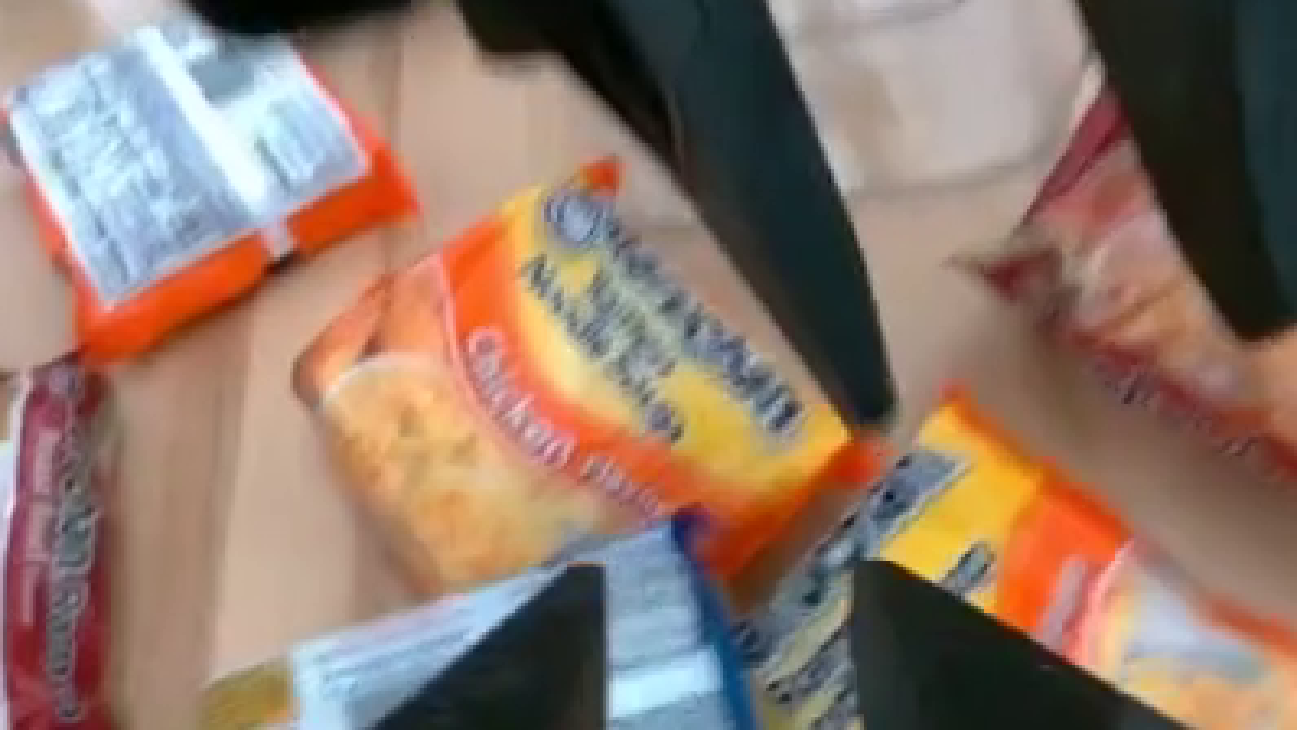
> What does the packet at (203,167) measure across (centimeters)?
Edge to edge, the packet at (203,167) spans 10.1cm.
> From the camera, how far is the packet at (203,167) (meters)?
The estimated depth of the packet at (203,167) from the camera is 0.335m.
